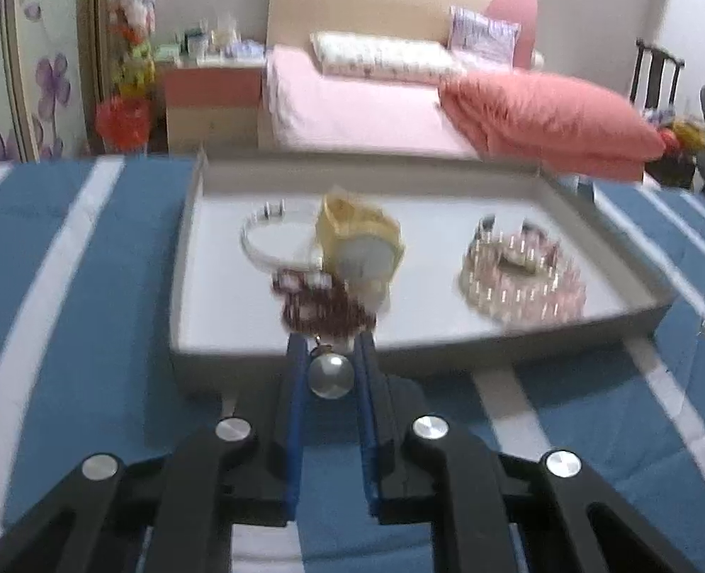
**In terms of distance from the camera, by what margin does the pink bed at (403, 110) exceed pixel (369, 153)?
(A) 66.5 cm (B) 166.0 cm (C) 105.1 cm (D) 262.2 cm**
(C)

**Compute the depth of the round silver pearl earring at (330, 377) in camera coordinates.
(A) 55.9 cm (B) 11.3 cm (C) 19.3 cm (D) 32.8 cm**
(B)

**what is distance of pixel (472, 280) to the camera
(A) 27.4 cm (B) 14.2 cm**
(A)

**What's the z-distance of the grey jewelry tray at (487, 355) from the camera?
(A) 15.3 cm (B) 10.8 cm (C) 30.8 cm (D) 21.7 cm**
(D)

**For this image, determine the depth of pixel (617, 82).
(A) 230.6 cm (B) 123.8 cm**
(A)

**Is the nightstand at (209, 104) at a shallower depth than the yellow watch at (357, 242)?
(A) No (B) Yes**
(A)

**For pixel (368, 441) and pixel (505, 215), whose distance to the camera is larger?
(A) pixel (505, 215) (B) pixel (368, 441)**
(A)

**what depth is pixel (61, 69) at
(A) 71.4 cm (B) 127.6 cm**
(B)

